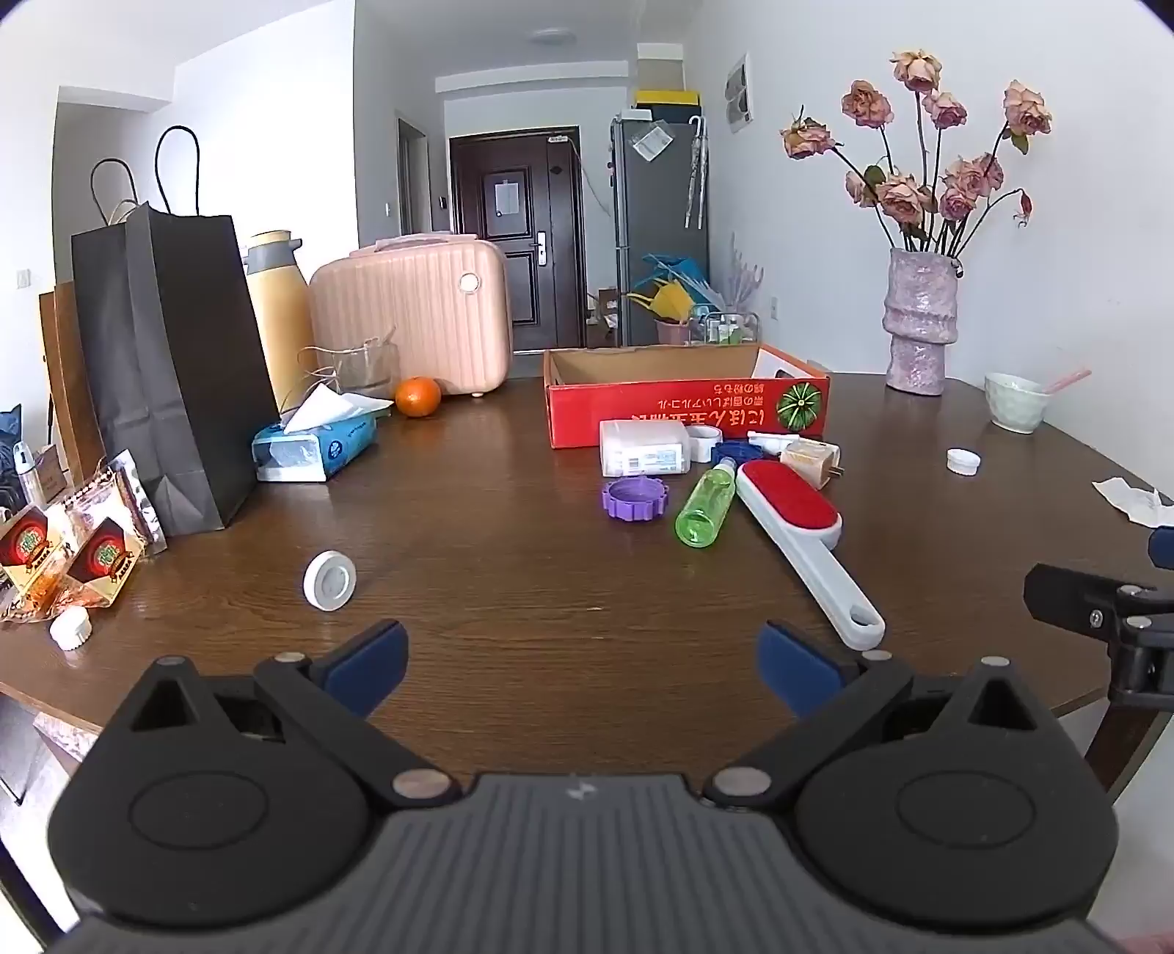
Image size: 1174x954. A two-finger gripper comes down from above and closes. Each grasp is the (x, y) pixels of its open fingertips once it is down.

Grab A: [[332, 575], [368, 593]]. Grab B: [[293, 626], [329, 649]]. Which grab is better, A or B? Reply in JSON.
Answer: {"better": "A", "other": "misses"}

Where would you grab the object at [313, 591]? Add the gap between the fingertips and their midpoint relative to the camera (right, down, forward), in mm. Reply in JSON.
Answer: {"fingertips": [[290, 614], [378, 571]], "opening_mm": 73, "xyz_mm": [-172, 71, 347]}

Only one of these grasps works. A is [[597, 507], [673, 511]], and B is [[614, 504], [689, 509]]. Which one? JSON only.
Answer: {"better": "A", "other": "finger_hits_object"}

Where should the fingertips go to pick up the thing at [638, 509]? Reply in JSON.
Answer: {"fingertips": [[591, 508], [679, 508]]}

